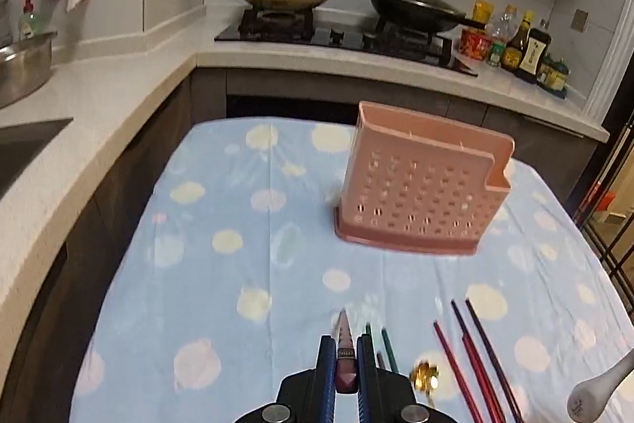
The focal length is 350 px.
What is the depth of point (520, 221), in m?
0.516
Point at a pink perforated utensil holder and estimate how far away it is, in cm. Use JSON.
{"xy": [425, 184], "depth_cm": 35.2}
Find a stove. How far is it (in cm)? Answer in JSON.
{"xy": [269, 26], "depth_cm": 88.2}
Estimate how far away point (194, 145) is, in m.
0.494
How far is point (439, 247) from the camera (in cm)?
42.3
